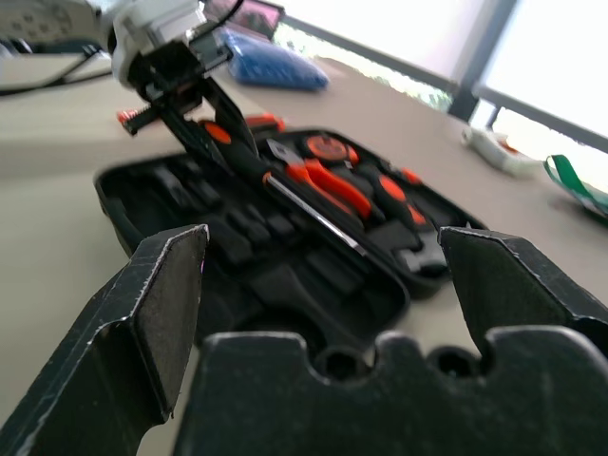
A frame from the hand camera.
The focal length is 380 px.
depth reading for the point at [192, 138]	32.0 cm
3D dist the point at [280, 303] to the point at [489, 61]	78.9 cm
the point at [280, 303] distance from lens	23.8 cm
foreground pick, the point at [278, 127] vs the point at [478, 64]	The point at [278, 127]
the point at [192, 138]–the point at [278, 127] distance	20.8 cm
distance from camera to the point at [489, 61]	78.1 cm
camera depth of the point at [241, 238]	28.4 cm
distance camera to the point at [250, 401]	4.4 cm
